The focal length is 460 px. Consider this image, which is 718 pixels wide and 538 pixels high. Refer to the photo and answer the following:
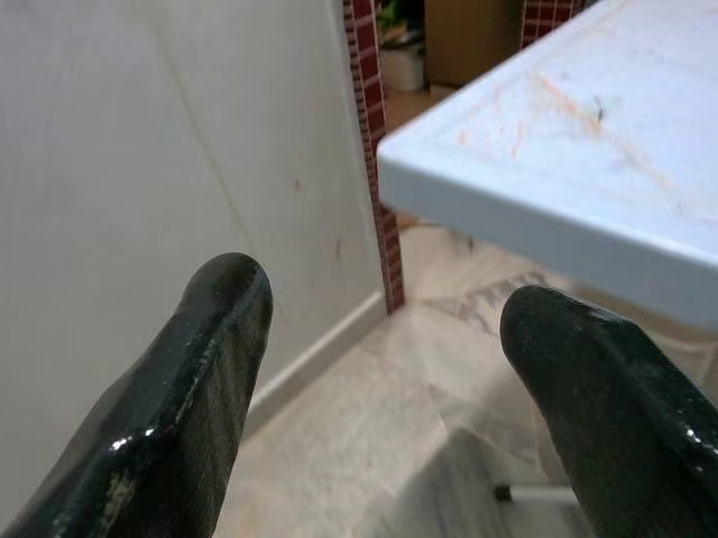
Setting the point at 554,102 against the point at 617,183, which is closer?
the point at 617,183

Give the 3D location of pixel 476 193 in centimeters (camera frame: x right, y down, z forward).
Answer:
(7.2, -4.8, 29.0)

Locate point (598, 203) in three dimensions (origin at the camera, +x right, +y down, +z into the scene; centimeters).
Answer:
(13.3, -3.8, 25.9)

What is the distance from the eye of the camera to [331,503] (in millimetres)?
885

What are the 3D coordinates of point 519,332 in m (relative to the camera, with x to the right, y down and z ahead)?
(0.034, 0.014, 0.098)

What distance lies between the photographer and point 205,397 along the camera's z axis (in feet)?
0.211

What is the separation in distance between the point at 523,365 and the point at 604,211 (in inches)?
7.58

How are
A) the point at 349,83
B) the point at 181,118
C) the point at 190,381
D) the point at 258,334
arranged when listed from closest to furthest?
the point at 190,381 → the point at 258,334 → the point at 181,118 → the point at 349,83

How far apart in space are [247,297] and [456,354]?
3.455 feet

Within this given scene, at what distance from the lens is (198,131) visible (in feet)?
2.286

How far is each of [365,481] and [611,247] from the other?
0.804 m

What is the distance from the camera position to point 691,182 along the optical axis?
263mm

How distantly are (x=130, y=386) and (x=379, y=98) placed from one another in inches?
35.34

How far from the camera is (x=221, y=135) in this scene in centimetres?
72.9

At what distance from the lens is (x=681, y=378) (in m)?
0.064

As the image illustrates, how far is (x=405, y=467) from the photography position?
91.7cm

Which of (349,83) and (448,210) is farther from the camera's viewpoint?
(349,83)

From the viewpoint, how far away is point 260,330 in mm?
98

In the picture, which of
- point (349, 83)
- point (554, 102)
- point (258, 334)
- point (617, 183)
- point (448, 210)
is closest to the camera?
point (258, 334)

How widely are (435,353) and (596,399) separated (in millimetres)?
1059

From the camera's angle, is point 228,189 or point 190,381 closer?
point 190,381

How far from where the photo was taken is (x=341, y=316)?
1.098 meters
